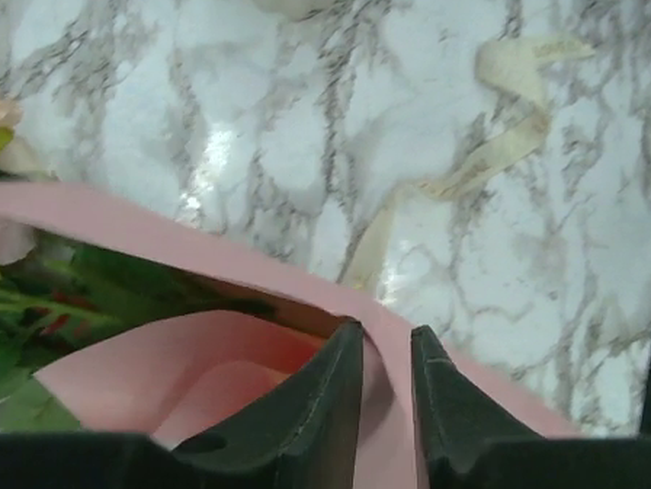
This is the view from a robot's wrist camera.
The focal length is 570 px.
**Question:** Is the leafy rose stem less than 48cm from where the fingers end? True or false?
**Answer:** True

